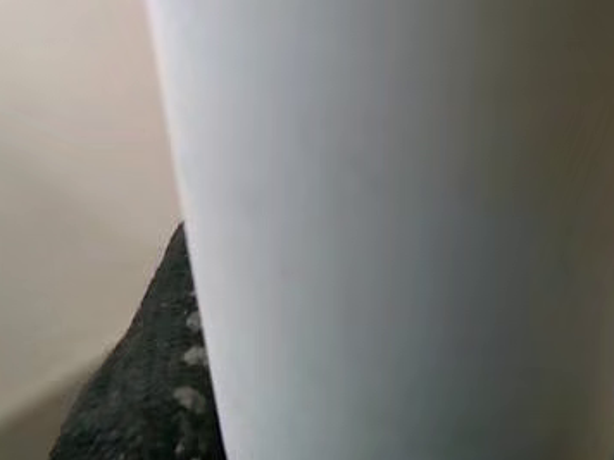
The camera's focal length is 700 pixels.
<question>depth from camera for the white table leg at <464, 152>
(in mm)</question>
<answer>Estimated at 48 mm.</answer>
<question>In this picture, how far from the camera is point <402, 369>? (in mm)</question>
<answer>Point <402, 369> sits about 58 mm away.</answer>
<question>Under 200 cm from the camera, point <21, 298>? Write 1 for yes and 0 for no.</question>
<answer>1</answer>
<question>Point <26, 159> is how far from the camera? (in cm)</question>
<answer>80.6 cm or so.</answer>
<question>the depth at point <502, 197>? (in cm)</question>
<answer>Roughly 5.0 cm from the viewpoint.</answer>
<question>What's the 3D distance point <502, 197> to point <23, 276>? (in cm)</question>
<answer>It comes to 89.3 cm.</answer>
